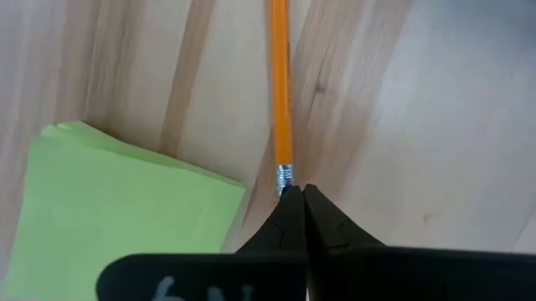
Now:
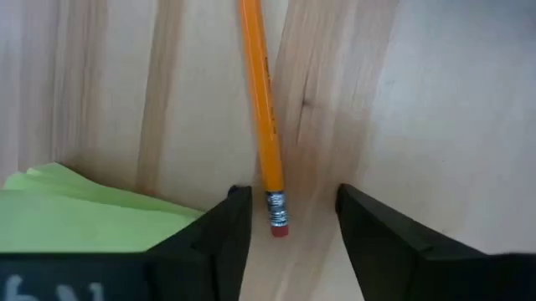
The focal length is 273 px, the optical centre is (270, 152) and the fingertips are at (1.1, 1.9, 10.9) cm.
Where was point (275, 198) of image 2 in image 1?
[282, 172]
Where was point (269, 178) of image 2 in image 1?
[279, 151]
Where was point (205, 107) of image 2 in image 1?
[228, 88]
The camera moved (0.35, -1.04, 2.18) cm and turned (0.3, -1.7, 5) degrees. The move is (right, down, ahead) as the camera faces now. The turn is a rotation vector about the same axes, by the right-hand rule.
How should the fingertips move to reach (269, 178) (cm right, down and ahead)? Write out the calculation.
Match in image 1: (279, 151)
Lens distortion: small
With the camera's turn undone = (279, 151) rotated by (-0.3, 1.7, -5) degrees = (287, 151)
Parallax in y = 151 - 178 = -27 px
Pixels from centre = 151 - 152 = -1 px
Depth = (focal length * move down - pixels from centre * move ahead) / parallax = (273 * (-1.04) - (-1) * 2.18) / (-27) = (-283.92 - (-2.18)) / (-27) = -281.74 / (-27) = 10.4 cm
Right of the camera = (x - centre x) * depth / focal length = (269 - 270) * 10.4 / 273 = 0.0 cm
Down from the camera = (y - centre y) * depth / focal length = (178 - 152) * 10.4 / 273 = 1.0 cm
Offset = (right, down, depth) - fingertips = (0.0, 1.0, 10.4) - (1.1, 1.9, 10.9) = (-1.1, -0.9, -0.5) cm
Between the fingers? yes
